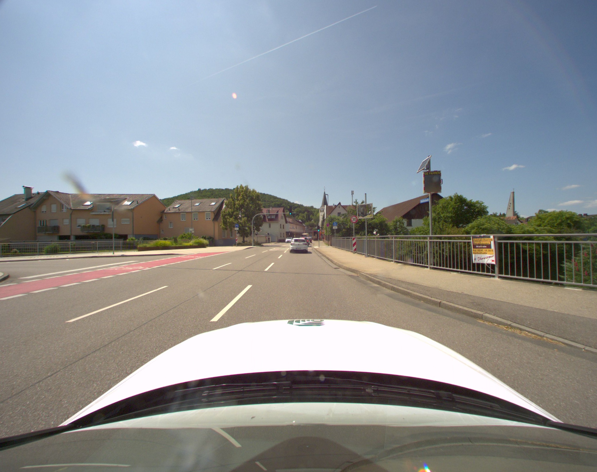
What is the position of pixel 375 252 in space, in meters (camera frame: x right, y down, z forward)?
(4.32, 1.07, 13.26)

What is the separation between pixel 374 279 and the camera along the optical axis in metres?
7.17

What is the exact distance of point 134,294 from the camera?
19.7 feet

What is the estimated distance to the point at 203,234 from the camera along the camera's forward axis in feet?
140

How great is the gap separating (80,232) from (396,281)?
52.5m

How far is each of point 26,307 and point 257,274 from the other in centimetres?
586

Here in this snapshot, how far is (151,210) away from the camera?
141 ft

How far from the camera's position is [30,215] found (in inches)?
1584

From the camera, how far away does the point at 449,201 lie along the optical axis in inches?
1182

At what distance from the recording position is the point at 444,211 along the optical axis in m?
30.4

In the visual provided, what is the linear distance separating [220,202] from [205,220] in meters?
4.65

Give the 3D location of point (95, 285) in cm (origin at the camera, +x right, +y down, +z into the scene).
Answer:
(-670, 162, 722)

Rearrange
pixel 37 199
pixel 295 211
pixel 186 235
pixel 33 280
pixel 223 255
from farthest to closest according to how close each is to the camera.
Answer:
pixel 37 199 > pixel 186 235 > pixel 295 211 > pixel 223 255 > pixel 33 280

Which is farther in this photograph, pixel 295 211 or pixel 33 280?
pixel 295 211

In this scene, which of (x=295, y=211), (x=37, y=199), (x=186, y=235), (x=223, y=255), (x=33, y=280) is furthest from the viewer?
(x=37, y=199)

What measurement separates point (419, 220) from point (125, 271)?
4558cm

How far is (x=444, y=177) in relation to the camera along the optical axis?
830 cm

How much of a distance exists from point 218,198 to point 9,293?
42.1m

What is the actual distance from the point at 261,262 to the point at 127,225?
3850 cm

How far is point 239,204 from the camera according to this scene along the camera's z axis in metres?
38.7

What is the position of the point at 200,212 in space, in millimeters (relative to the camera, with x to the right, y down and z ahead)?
(-19549, -4232, 42562)

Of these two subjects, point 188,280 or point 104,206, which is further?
point 104,206

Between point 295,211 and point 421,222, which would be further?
point 421,222
